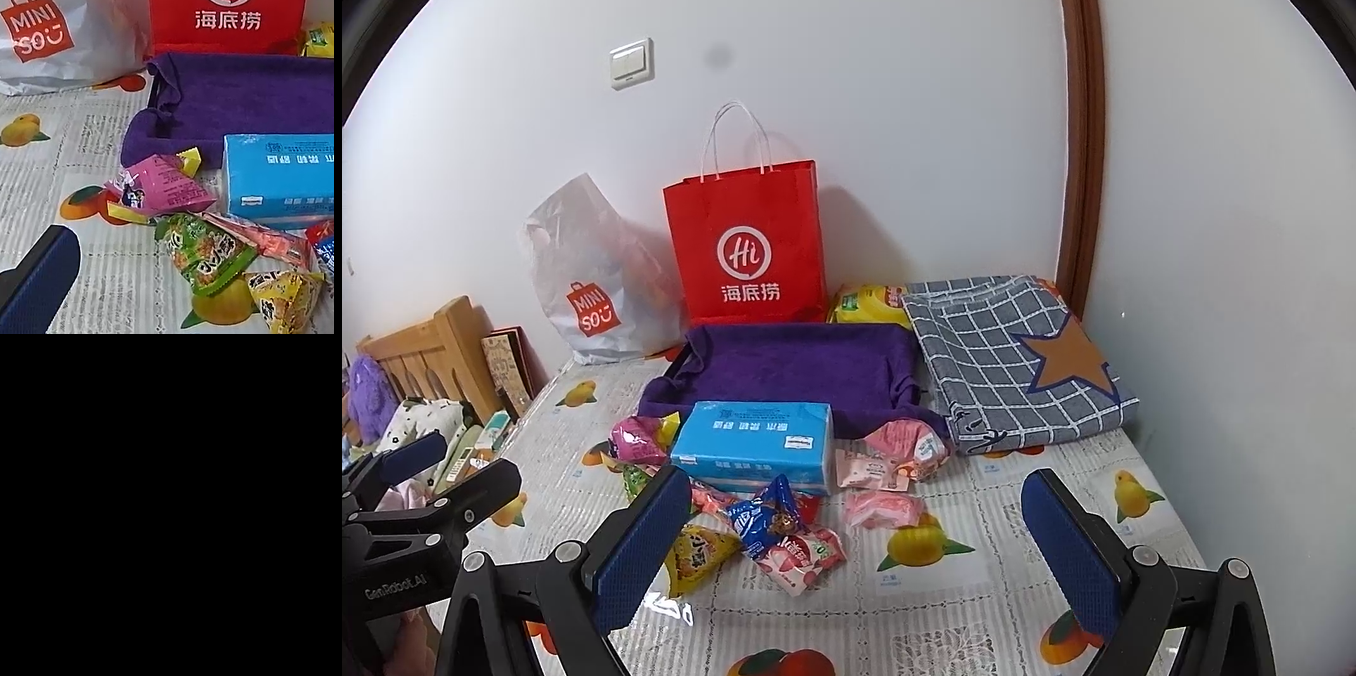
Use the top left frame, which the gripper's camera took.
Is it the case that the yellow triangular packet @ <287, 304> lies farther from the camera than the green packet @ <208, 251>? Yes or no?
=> no
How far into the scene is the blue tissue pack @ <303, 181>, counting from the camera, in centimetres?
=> 33.2 centimetres
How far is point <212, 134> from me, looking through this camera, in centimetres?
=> 47.2 centimetres
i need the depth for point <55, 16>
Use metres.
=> 0.479 metres
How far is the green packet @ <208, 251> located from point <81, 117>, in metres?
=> 0.286 metres
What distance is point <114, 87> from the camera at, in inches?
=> 22.3 inches
